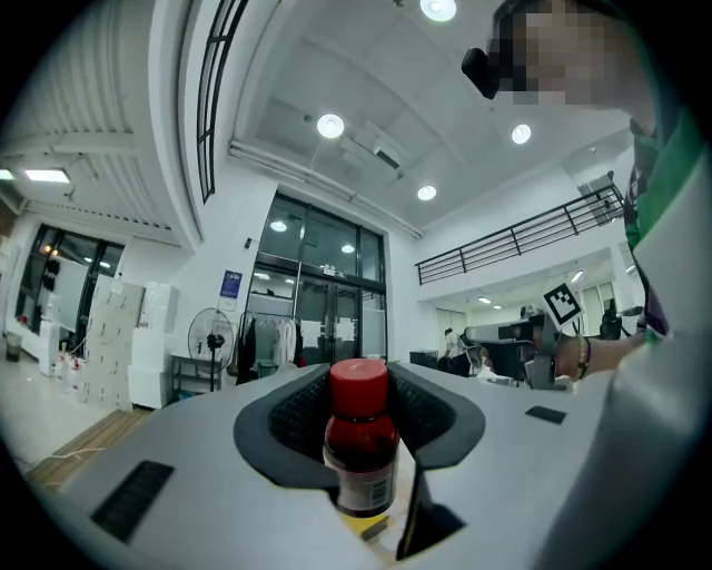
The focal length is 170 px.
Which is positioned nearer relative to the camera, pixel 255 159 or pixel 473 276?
pixel 255 159

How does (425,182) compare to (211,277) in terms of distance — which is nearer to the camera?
(211,277)

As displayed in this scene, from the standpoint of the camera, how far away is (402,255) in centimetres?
558.0

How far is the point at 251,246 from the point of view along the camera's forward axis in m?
2.887

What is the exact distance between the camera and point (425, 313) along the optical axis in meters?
5.650

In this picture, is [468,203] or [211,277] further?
[468,203]

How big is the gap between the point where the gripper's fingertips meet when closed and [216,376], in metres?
3.280

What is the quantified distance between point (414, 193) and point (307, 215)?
12.230ft

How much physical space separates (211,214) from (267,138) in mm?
2692

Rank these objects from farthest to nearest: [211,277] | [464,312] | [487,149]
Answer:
[464,312] > [487,149] > [211,277]

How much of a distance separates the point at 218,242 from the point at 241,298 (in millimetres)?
1135

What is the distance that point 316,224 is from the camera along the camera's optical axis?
14.224 ft

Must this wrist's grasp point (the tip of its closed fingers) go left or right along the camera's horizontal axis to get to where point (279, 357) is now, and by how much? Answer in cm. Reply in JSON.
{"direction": "left", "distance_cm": 127.2}

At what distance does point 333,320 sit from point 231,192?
363.1cm

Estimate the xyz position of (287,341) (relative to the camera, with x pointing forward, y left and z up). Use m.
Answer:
(2.632, 1.135, -0.968)

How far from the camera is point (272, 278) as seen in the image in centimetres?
330.1

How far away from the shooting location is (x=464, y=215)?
4.844 metres

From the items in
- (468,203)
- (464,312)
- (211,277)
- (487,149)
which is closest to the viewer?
(211,277)

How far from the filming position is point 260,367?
280.9cm

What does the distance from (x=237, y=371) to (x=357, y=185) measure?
5.730 metres

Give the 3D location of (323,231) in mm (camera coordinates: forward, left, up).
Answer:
(4423, 873, 1437)

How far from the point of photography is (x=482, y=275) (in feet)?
13.073

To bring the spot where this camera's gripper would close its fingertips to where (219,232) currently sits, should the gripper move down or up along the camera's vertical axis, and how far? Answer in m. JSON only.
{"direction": "up", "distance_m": 1.007}

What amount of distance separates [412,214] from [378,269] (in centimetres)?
280.6

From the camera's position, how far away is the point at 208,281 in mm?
2288

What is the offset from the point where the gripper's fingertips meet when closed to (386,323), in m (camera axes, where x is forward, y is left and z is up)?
(4.727, -0.915, -1.121)

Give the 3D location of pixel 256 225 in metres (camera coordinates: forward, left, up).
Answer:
(3.020, 1.996, 1.179)
